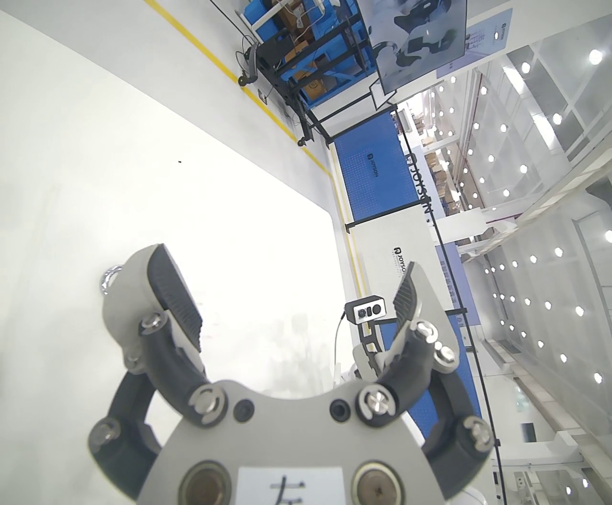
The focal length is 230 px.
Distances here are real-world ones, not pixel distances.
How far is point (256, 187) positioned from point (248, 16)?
3101mm

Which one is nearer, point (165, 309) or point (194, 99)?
point (165, 309)

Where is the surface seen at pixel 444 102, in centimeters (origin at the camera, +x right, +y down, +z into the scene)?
(325.9, -330.8, 482.6)

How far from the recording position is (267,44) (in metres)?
1.93

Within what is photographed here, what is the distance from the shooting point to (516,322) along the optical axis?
198.18 inches

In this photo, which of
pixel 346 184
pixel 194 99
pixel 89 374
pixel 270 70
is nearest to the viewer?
pixel 89 374

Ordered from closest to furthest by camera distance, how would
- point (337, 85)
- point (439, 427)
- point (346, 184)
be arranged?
point (439, 427)
point (337, 85)
point (346, 184)

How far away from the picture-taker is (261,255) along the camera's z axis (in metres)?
0.41

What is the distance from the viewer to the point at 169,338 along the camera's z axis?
0.07 metres

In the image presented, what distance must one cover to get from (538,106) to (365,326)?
5.13 meters

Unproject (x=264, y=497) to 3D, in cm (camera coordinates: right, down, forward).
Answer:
(-0.7, 5.2, 4.5)

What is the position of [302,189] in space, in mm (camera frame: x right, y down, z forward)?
(55, -663, 2397)

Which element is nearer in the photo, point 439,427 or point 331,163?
point 439,427

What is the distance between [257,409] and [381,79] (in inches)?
115.22

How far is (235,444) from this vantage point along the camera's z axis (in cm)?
5.4

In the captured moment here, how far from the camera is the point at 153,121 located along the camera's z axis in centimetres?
28.5

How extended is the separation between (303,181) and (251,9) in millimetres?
1937

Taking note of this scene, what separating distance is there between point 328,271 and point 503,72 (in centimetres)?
527.1

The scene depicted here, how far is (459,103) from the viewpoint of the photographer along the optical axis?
14.574ft

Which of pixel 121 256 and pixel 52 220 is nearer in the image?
pixel 52 220

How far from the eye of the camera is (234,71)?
181.5 centimetres

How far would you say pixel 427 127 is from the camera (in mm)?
5163

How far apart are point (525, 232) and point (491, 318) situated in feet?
7.16
